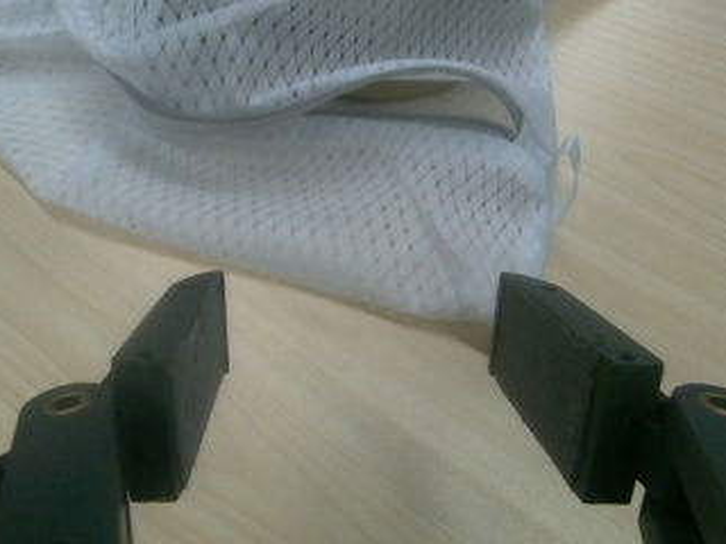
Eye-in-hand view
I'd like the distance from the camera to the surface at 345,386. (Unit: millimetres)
around 155 mm
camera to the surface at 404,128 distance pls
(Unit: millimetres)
around 200 mm
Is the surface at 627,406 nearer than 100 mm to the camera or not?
yes
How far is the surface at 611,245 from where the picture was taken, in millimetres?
around 191 mm
